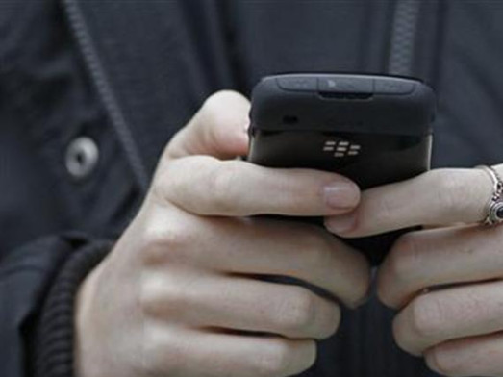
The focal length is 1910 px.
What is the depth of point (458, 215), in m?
0.65
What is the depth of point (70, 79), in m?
0.78
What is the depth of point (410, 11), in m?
0.75
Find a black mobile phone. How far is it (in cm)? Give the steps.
Position in the image: (344, 131)
Opposite edges: (252, 108), (429, 152)
Size in pixels = √((429 - 252)² + (152 - 108)²) = 182 px
Real size ≈ 5.9 cm
Distance from the camera = focal length × real size / size in pixels = 1910 × 5.9 / 182 = 61.9 cm
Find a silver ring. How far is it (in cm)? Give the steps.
Position in the image: (497, 199)
Opposite edges: (492, 168), (500, 222)
Size in pixels = √((500 - 492)² + (222 - 168)²) = 55 px
Real size ≈ 1.9 cm
Distance from the camera = focal length × real size / size in pixels = 1910 × 1.9 / 55 = 66.0 cm
